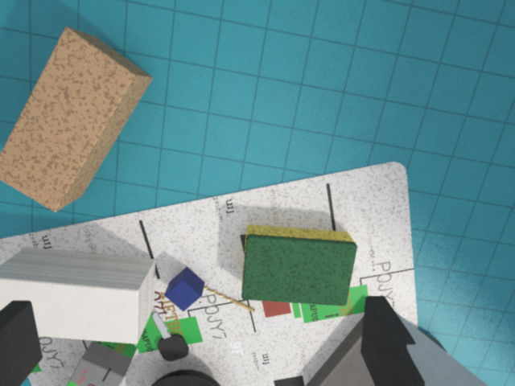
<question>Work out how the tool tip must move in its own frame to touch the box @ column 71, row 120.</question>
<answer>0.107 m left / 0.052 m up / 0.150 m forward</answer>
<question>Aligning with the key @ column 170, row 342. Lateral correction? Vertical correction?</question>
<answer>0.065 m left / 0.162 m down</answer>
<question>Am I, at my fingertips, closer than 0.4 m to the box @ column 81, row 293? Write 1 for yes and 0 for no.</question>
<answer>1</answer>
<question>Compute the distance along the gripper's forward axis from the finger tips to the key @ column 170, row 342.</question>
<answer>about 0.194 m</answer>
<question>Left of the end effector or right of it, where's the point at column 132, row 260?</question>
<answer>left</answer>
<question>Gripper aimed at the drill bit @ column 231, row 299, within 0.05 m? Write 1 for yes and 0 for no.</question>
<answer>0</answer>
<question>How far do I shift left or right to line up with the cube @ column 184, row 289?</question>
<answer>0.043 m left</answer>
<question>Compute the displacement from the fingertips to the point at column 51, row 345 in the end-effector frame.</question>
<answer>0.182 m left / 0.167 m down / 0.197 m forward</answer>
